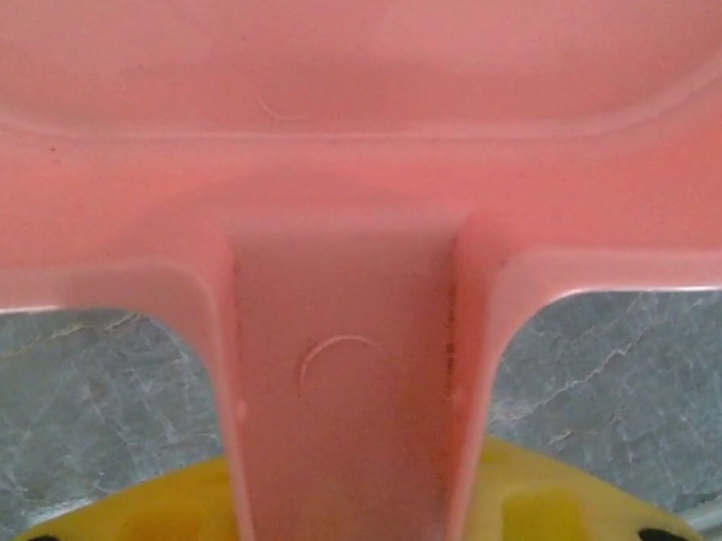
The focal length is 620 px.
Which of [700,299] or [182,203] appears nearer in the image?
[182,203]

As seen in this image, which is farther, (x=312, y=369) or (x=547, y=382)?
(x=547, y=382)

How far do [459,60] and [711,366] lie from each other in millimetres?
382

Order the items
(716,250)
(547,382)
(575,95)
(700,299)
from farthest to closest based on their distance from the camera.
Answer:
(700,299)
(547,382)
(575,95)
(716,250)

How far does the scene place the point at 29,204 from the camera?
62mm

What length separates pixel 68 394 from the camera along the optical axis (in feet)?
0.897

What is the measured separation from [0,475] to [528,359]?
10.34 inches

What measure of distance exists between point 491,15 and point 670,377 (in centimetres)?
36.2

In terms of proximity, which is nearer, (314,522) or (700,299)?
(314,522)

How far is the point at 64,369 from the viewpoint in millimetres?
272

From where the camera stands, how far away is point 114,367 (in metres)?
0.279

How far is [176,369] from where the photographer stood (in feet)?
0.943

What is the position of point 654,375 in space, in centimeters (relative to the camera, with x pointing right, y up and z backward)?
(17.4, -6.2, -37.7)

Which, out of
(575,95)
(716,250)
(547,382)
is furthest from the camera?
(547,382)

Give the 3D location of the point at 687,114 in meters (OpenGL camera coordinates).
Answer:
(0.041, 0.019, -0.077)

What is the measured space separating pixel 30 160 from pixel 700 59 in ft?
0.270

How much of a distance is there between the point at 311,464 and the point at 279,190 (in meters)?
0.029

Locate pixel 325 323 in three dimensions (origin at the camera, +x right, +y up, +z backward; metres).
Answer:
(-0.003, -0.005, -0.060)

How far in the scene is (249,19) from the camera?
0.241 ft

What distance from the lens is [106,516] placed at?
2.63 inches

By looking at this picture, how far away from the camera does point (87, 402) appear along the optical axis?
0.906ft

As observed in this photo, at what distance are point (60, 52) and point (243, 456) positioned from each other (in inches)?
2.06

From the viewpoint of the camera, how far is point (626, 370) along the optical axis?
1.214ft
